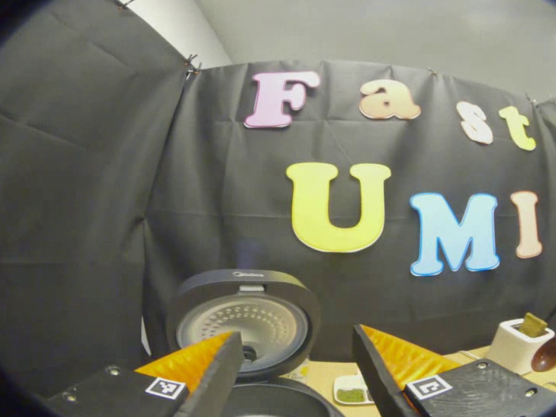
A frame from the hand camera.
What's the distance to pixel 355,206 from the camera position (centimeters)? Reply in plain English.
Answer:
The estimated depth of pixel 355,206 from the camera is 77.6 centimetres.
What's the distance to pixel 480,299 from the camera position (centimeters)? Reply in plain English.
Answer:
The estimated depth of pixel 480,299 from the camera is 60.1 centimetres.
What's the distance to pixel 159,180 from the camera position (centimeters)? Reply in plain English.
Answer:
The estimated depth of pixel 159,180 from the camera is 91.4 centimetres.
